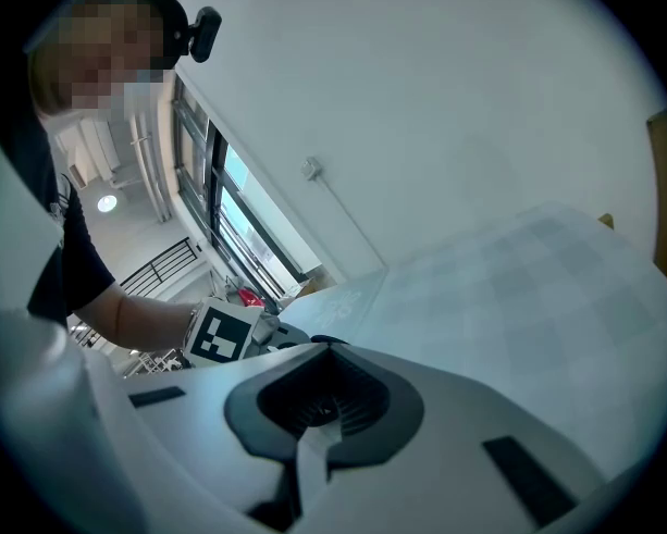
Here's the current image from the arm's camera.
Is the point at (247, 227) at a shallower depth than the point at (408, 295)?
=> No
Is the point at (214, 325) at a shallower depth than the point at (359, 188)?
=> Yes
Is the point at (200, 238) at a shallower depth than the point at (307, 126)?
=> No
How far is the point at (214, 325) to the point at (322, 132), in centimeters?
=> Approximately 78.0 cm
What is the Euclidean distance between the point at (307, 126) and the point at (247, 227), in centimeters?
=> Approximately 183.4 cm
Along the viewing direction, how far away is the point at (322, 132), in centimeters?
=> Approximately 58.5 cm
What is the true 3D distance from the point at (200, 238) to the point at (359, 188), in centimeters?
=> Approximately 443.6 cm
